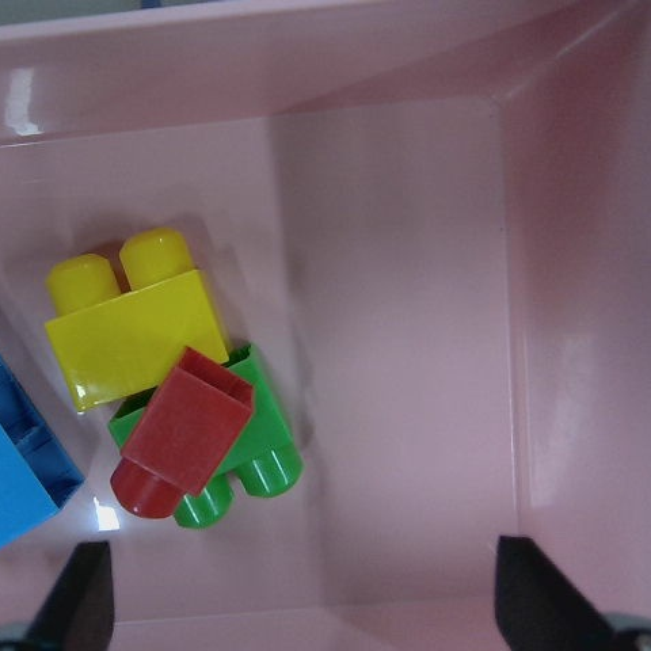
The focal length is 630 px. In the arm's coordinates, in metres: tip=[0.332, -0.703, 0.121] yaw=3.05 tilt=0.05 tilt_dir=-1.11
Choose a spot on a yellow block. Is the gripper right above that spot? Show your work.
Yellow block: at (120, 342)
Where the gripper would land: (290, 456)
Error right in the picture ~ -0.063 m
Error up in the picture ~ 0.047 m
Picture right, in the arm's axes = (cos(yaw), sin(yaw)) = (cos(3.05), sin(3.05)) = (-0.996, 0.091)
Picture up, in the arm's axes = (-sin(yaw), cos(yaw)) = (-0.091, -0.996)
Move = error right * picture right + error up * picture up = -0.063 * (-0.996, 0.091) + 0.047 * (-0.091, -0.996) = (0.058, -0.053) m
Target = tip + move = (0.332, -0.703) + (0.058, -0.053) = (0.390, -0.756) m
Length of the move = sqrt(0.058**2 + (-0.053)**2) = 0.079 m
Lined up (within 0.02 m)? 0.079 >= 0.02, so no
